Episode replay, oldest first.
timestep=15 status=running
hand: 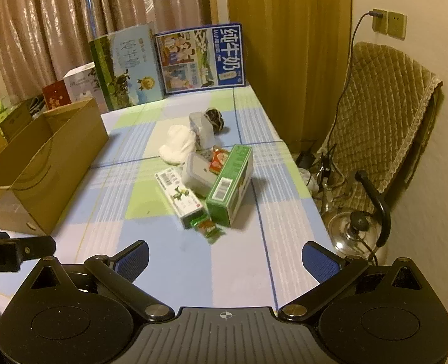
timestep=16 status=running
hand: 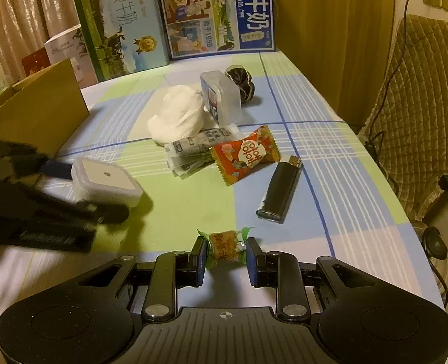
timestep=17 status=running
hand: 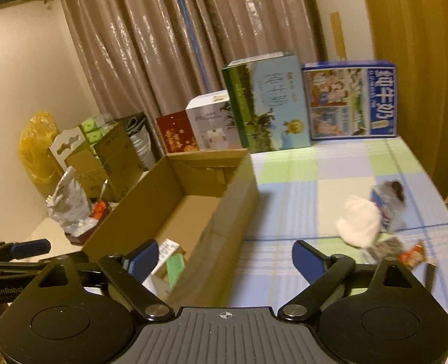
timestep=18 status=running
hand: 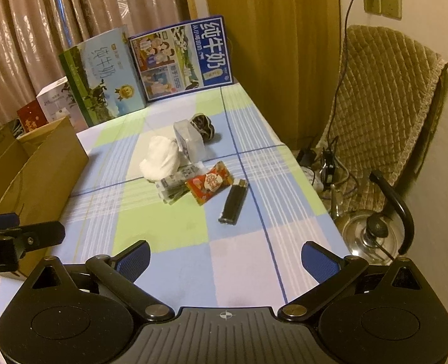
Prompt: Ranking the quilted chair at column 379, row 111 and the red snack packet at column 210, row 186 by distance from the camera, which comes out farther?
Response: The farther one is the quilted chair.

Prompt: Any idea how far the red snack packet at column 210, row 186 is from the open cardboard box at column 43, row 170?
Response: ~12.6 inches

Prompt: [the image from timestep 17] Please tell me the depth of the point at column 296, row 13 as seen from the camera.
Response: Close to 43.5 inches.

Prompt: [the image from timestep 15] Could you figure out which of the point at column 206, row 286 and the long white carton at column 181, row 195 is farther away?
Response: the long white carton at column 181, row 195

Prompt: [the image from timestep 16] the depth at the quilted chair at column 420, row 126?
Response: Somewhere near 18.6 inches.

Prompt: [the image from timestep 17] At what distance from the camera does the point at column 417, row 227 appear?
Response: Close to 12.8 inches.

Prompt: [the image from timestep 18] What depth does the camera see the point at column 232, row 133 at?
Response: The point at column 232, row 133 sits about 18.9 inches away.

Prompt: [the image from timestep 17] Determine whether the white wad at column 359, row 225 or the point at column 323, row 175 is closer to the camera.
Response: Going with the white wad at column 359, row 225.

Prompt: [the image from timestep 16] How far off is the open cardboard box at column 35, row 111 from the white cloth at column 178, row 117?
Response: Approximately 9.1 inches.

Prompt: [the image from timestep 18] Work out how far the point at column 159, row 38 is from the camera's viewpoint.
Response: Maybe 22.0 inches.

